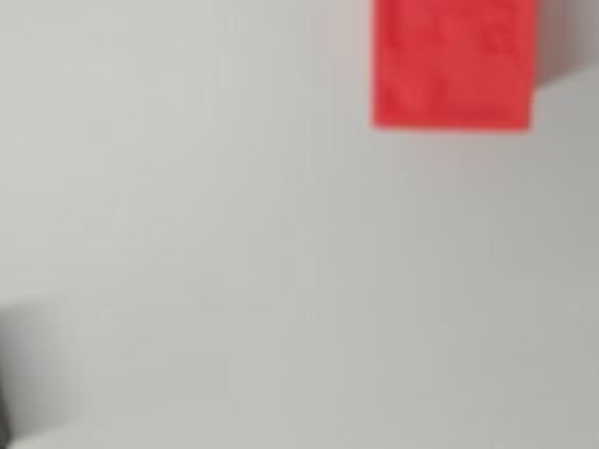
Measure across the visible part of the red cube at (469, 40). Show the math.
Physical size ≈ 5.3 cm
Edge pixels: (376, 38), (536, 42)
Size in pixels = √((536 − 376)² + (42 − 38)²) = 160 px
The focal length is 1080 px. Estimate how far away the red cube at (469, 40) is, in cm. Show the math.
Distance = focal length × physical size / size in pixels = 1080 × 5.3 / 160 = 35.8 cm
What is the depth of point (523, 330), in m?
0.440
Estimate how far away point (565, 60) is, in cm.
41.0
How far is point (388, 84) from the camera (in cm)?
36.1
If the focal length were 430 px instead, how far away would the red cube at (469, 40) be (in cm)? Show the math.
Distance = focal length × physical size / size in pixels = 430 × 5.3 / 160 = 14.2 cm
